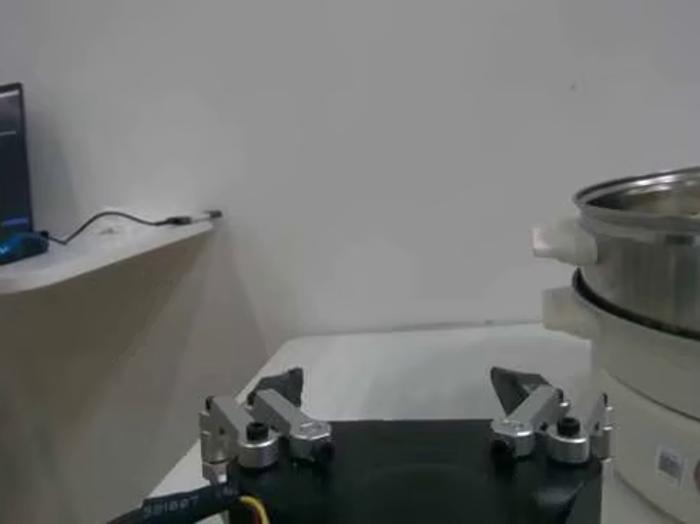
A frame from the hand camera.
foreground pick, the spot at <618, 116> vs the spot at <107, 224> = the spot at <618, 116>
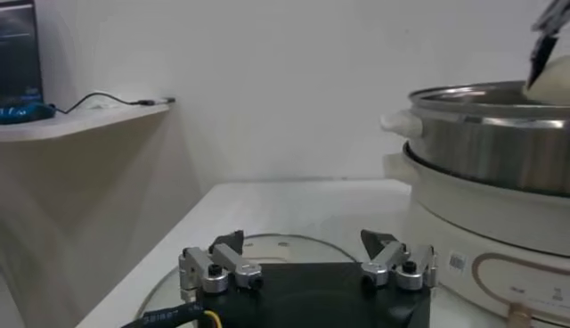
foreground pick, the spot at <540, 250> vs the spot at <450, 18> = the spot at <540, 250>
